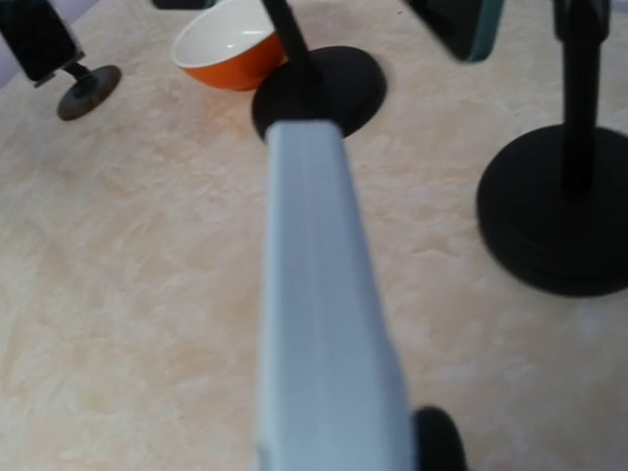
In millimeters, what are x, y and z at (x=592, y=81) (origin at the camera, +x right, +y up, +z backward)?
(118, 64, -188)

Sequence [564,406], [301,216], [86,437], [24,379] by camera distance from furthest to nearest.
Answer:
[24,379]
[86,437]
[564,406]
[301,216]

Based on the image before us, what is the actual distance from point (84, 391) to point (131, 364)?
4.1 cm

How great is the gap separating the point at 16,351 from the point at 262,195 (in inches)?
9.17

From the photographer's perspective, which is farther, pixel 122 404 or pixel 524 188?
pixel 122 404

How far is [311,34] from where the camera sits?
46.8cm

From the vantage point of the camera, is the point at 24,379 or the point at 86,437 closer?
the point at 86,437

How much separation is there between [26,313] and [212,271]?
18.0cm

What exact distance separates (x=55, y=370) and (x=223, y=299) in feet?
0.464

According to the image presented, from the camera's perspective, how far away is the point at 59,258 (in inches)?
15.95

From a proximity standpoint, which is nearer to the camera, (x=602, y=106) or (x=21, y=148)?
(x=602, y=106)

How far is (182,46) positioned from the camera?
44.1cm

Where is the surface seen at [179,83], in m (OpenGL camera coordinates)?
(-0.136, 0.160, -0.504)

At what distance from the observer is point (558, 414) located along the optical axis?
0.209 meters

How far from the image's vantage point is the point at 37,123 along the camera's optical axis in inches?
23.28

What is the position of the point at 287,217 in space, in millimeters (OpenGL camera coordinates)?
(-3, 2, -62)

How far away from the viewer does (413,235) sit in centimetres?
29.5

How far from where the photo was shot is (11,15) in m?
0.480

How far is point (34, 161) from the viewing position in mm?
531

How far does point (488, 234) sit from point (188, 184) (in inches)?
9.40

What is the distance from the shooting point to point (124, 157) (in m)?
0.459

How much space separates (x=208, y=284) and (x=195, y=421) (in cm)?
9.3

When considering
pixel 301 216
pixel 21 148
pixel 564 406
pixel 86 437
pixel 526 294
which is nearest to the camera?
pixel 301 216
